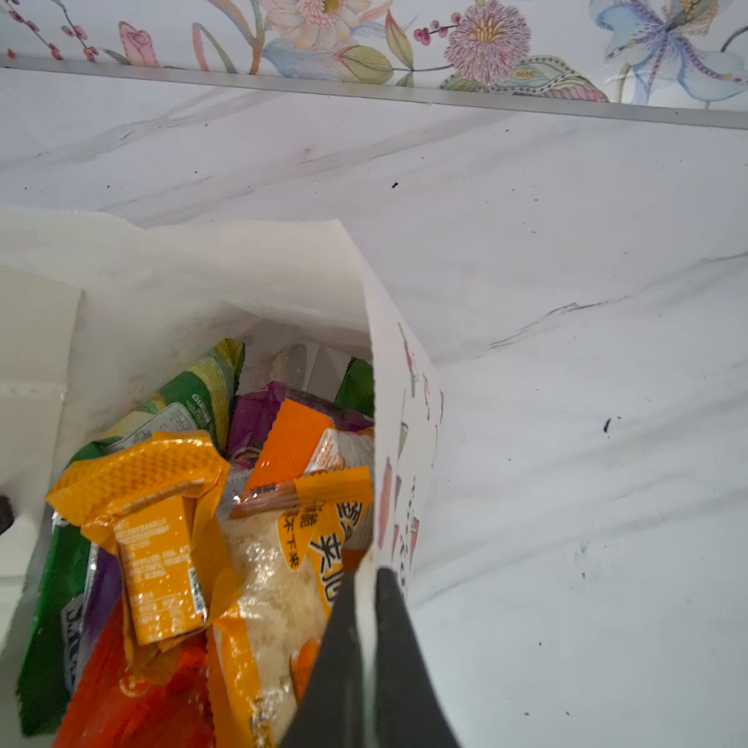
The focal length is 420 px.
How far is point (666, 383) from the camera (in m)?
0.386
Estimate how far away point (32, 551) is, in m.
0.174
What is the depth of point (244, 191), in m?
0.492
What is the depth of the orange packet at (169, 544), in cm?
13.8
